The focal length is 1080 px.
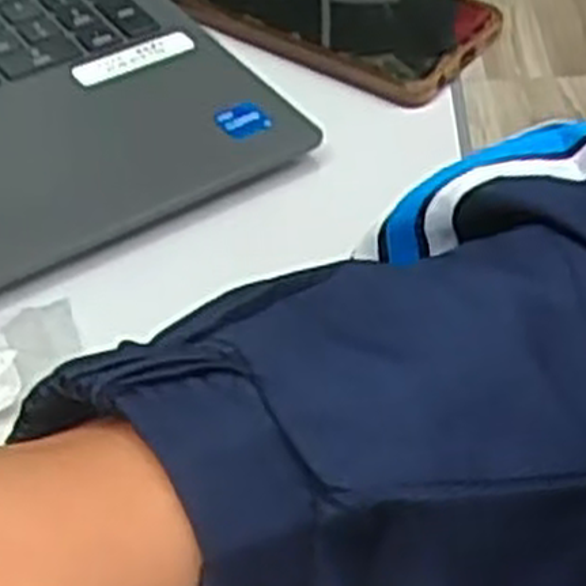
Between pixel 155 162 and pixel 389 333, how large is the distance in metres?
0.25

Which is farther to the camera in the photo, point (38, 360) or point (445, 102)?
point (445, 102)

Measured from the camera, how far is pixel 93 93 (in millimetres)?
445

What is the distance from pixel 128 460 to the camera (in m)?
0.19

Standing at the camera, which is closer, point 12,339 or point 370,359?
point 370,359

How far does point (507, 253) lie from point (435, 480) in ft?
0.28

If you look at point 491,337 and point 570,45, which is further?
point 570,45

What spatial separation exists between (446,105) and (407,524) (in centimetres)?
29.1

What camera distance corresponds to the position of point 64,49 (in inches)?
17.97

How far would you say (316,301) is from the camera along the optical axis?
235 mm

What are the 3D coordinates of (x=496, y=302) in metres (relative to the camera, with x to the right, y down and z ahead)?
(0.048, 0.002, 0.253)

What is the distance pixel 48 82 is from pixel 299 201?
0.11 meters

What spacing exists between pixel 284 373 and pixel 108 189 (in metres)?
0.24

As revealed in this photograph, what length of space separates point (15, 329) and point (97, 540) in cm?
19.7

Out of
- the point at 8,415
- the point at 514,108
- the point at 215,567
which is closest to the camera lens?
the point at 215,567

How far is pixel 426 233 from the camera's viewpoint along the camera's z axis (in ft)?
1.06

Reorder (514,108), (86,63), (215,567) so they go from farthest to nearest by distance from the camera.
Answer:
(514,108), (86,63), (215,567)

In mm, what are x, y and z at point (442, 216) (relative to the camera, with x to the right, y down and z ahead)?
(44, -22, 318)

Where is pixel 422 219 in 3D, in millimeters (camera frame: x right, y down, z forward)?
(39, -22, 323)

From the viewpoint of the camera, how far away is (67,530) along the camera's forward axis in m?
0.17

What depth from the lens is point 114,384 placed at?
7.79 inches

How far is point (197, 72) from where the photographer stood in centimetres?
45.7

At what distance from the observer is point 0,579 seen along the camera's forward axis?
0.16 meters
